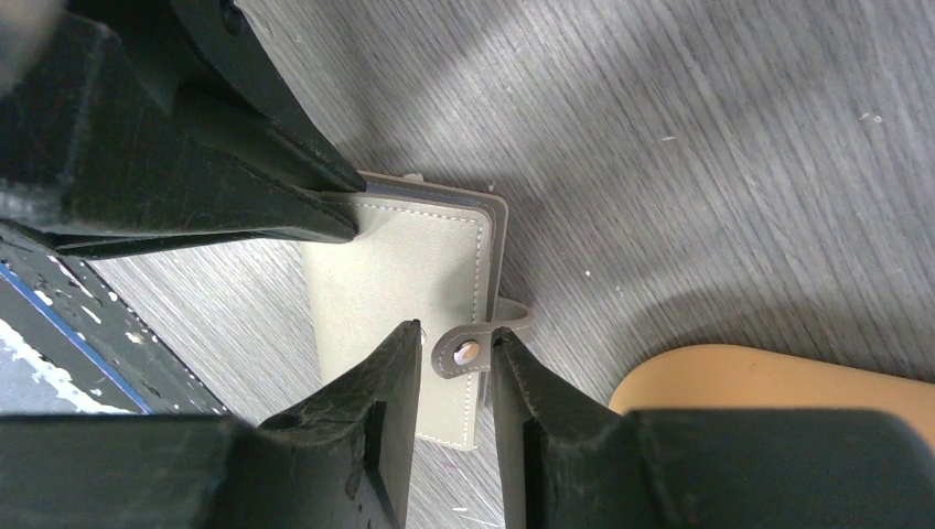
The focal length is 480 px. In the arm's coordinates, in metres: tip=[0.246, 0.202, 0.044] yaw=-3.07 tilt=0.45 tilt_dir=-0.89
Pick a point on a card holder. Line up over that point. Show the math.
Card holder: pixel (417, 269)
Where the gripper would land: (465, 302)
Error right in the picture ≈ -0.017 m
Error up in the picture ≈ 0.010 m
Picture right, in the arm's axes = (cos(yaw), sin(yaw)) = (cos(-3.07), sin(-3.07)) = (-0.997, -0.072)
Picture up, in the arm's axes = (-sin(yaw), cos(yaw)) = (0.072, -0.997)
Move = error right × picture right + error up × picture up = -0.017 × (-0.997, -0.072) + 0.010 × (0.072, -0.997) = (0.018, -0.009) m
New position = tip + move = (0.246, 0.202) + (0.018, -0.009) = (0.264, 0.193) m
Distance to move = √(0.018² + (-0.009)²) = 0.02012 m
Lined up to begin with (within 0.02 m)? 0.02012 ≥ 0.02, so no
